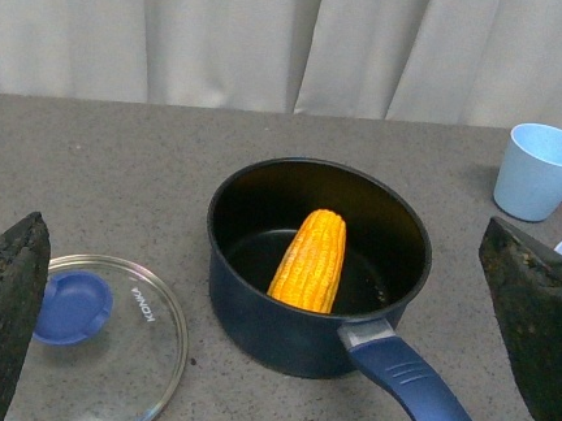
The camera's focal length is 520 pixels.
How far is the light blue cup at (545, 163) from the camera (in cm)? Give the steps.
True size ≈ 10.3 cm
Opposite edges: (530, 219), (556, 128)
Size in the image = √((556 - 530)² + (219 - 128)²) = 95 px
Distance from the camera = focal length · true size / size in the image = 520 · 10.3 / 95 = 56.4 cm
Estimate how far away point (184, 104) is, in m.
0.719
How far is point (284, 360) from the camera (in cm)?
37.4
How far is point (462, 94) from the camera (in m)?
0.683
